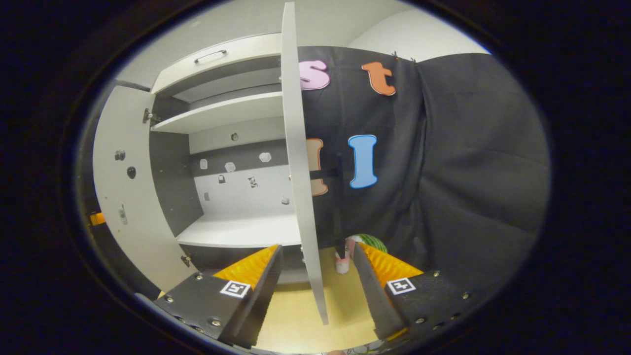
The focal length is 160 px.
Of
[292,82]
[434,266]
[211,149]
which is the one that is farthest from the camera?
[434,266]

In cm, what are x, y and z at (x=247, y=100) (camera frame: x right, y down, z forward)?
(-17.7, -23.7, 33.0)

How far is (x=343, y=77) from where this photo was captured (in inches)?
25.44

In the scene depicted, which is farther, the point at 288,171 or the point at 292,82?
the point at 288,171

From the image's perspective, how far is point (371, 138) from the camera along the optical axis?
74.2 centimetres

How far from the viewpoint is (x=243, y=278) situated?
0.256ft

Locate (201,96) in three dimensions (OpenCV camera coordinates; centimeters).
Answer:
(-48.8, -40.9, 44.5)

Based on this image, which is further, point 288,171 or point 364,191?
point 364,191

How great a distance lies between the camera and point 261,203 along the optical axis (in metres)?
0.667

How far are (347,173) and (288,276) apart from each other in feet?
2.121

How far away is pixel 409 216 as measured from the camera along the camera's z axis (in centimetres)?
93.6

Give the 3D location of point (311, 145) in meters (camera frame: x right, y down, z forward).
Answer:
(-0.023, -0.194, 0.727)

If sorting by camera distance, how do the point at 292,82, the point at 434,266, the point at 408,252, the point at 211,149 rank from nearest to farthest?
the point at 292,82, the point at 211,149, the point at 434,266, the point at 408,252

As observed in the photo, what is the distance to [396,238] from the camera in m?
1.013

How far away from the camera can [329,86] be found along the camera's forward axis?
656 millimetres

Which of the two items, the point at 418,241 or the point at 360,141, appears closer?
the point at 360,141

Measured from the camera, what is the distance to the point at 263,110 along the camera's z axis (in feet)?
1.506

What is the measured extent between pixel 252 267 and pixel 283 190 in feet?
1.925

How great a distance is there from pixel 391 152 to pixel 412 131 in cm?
18.4

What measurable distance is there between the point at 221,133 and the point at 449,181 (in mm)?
1105

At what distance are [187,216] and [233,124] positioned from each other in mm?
474

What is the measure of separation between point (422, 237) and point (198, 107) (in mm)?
1610

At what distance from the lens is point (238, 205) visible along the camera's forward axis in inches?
25.37
